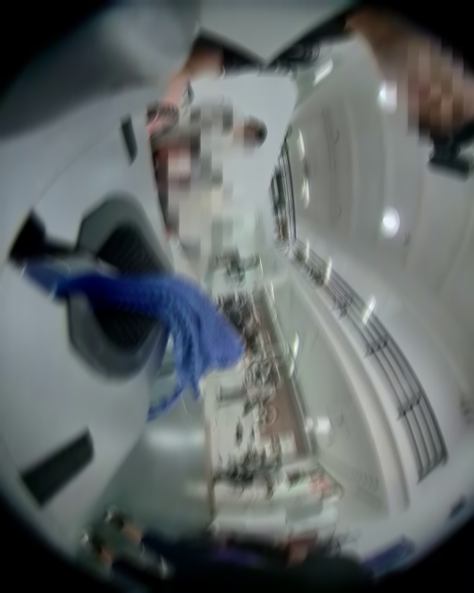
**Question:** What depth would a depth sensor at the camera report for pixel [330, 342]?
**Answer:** 2.22 m

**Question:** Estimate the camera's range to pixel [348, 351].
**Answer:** 1.98 m

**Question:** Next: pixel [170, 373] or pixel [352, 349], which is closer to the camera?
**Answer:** pixel [170, 373]

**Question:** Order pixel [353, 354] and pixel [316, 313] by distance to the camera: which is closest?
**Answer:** pixel [353, 354]

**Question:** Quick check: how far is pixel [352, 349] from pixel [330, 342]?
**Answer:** 0.40 m

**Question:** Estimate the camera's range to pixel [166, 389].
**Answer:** 1.31 m

